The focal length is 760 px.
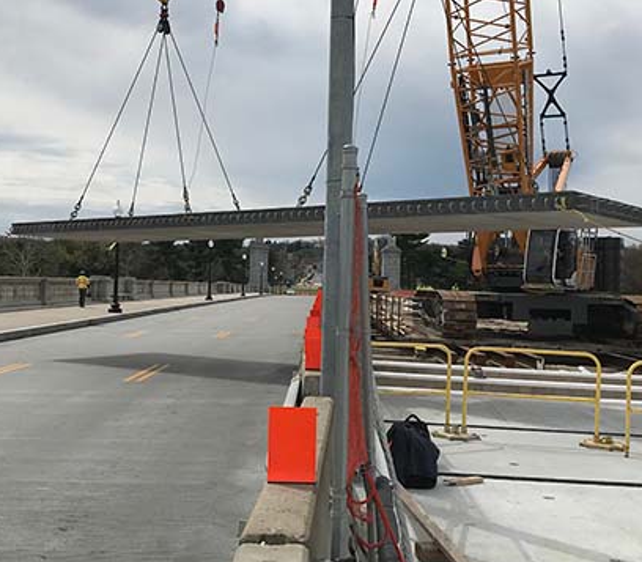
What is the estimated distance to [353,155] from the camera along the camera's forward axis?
4781 millimetres

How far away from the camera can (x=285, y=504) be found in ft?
13.7

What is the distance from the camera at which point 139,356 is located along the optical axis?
1809 centimetres

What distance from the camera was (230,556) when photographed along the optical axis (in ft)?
17.4

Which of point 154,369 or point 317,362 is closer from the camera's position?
point 317,362

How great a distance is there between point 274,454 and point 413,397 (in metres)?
9.41

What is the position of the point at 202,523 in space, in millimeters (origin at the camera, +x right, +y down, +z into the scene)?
(-941, 1919, 5986)

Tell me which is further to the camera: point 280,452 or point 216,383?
point 216,383

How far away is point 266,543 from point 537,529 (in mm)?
3882

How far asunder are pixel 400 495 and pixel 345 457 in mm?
2942

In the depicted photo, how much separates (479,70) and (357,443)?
22.3m

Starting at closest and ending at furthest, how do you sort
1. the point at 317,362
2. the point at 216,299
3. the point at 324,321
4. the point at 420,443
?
the point at 324,321 → the point at 420,443 → the point at 317,362 → the point at 216,299

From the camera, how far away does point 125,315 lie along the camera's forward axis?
33989 millimetres

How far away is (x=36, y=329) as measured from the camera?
77.0ft

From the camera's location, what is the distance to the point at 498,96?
2613 centimetres

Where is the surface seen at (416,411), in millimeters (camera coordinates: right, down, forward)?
(1496, 2073, 12281)

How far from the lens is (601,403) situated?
13322 millimetres

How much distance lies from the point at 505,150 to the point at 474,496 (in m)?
19.7

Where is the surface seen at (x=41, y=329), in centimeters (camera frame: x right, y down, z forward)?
(-896, 157, 2383)

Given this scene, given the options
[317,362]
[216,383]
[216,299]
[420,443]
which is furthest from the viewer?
[216,299]

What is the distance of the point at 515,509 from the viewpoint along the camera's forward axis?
7.38 meters

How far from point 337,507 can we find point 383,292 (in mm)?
19223

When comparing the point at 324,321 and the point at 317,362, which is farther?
the point at 317,362
